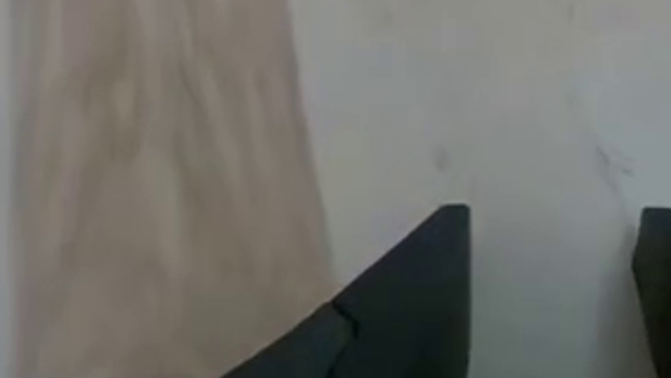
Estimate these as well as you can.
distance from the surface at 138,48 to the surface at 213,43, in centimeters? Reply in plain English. distance from the surface at 138,48 to the surface at 213,43 is roughly 1.2 cm
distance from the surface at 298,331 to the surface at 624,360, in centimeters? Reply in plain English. distance from the surface at 298,331 to the surface at 624,360 is roughly 4.7 cm
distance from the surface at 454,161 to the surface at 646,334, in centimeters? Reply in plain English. distance from the surface at 454,161 to the surface at 646,334 is roughly 3.5 cm
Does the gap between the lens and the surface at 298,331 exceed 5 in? no
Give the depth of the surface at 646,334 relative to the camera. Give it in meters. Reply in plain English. The surface at 646,334 is at a depth of 0.095 m.
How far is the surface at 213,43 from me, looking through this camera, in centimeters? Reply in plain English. The camera is separated from the surface at 213,43 by 12.2 cm.
